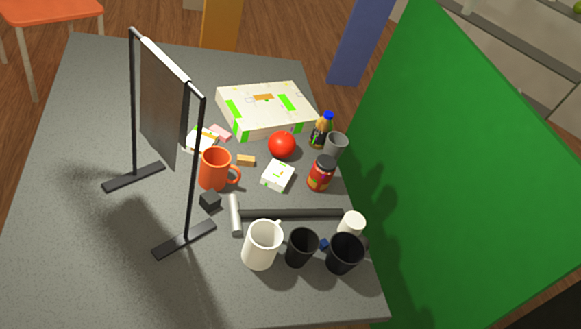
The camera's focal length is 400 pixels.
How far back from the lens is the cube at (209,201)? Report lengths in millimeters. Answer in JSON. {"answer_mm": 979}
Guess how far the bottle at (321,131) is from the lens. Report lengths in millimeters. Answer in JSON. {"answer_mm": 1220}
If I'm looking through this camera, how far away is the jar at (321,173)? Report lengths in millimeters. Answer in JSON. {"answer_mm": 1087}
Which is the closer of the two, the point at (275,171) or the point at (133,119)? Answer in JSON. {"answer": "point at (133,119)"}
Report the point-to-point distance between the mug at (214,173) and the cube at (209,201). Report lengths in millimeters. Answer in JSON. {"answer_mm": 71}
